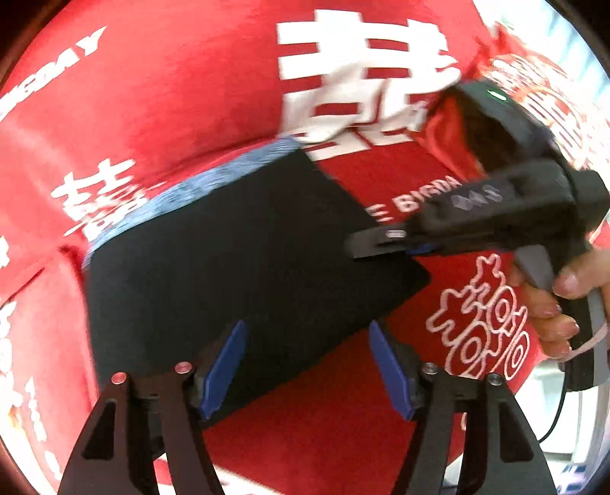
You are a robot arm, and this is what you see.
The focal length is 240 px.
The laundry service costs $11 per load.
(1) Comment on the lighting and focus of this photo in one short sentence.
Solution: The scene is brightly lit, but the image is somewhat soft and blurry.
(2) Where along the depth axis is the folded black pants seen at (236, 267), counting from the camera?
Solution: The folded black pants seen at (236, 267) sits about 6.6 inches away.
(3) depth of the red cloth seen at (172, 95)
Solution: I'd estimate 7.5 inches.
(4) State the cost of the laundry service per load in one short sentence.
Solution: The laundry service costs $11 per load.
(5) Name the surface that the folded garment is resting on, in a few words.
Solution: Red fabric with white printing
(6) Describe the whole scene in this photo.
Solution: A folded black garment with a blue-grey edge lies on red fabric printed with white characters and designs. Two dark gripper jaws with blue tips reach in from the bottom of the view. On the right, a hand holds another black gripper-like device whose tip is at the garment.
